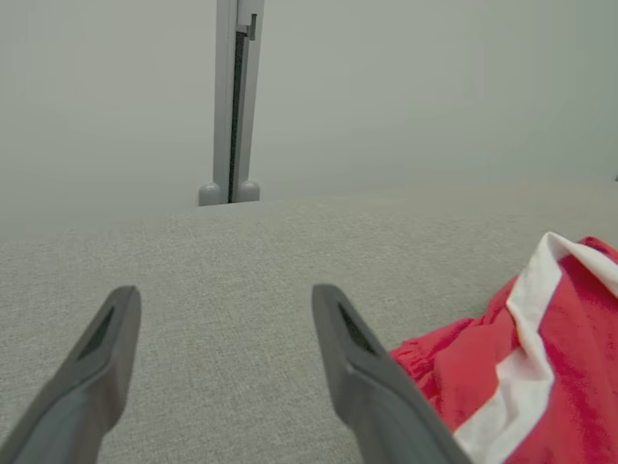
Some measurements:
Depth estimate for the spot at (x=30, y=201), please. about 64.0 cm
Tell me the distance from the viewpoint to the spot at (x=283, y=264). about 34.8 cm
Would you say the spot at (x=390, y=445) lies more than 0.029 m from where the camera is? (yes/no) yes
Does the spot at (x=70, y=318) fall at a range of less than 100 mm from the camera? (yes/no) no
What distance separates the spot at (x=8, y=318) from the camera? about 25.4 cm
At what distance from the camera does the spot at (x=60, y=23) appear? about 54.6 cm
